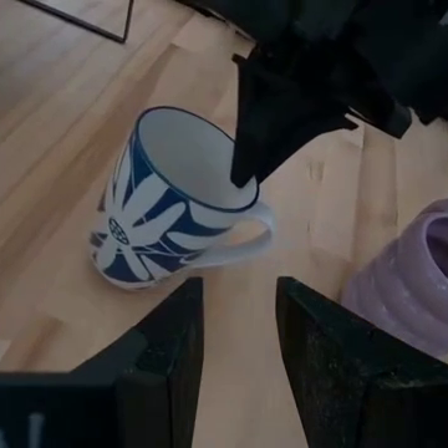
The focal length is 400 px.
Operator: What depth would a depth sensor at the camera report for the ribbed pale purple mug at (438, 291)? Measure in m. Tell me briefly.
Robot: Depth: 0.252 m.
Operator: State the lateral offset of the ribbed pale purple mug at (438, 291) with respect to the gripper tips. Measure in m. Tell me briefly.
Robot: Maybe 0.134 m right.
